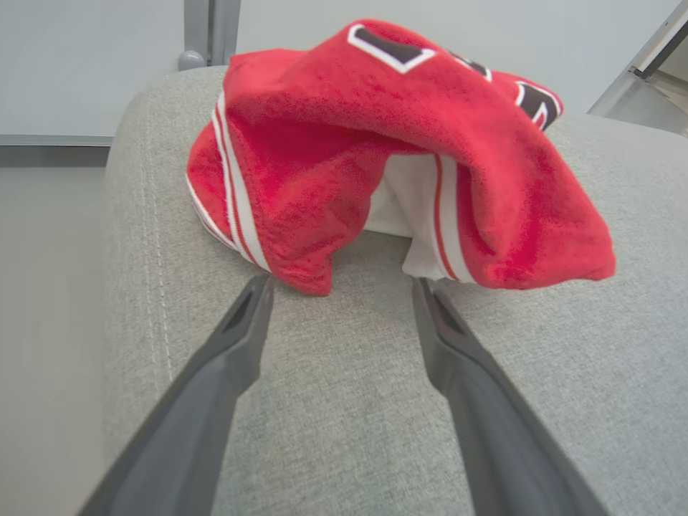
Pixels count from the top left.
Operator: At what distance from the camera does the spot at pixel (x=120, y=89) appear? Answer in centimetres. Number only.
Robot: 53.1
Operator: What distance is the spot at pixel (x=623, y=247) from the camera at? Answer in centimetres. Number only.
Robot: 29.0
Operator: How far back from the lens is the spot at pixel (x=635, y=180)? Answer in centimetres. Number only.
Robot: 39.4
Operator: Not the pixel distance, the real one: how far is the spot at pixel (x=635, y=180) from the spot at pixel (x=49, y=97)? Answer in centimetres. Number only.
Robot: 79.4
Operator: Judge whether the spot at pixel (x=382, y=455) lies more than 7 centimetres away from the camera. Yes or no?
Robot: yes
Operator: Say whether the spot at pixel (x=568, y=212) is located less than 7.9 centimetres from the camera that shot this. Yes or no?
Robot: no
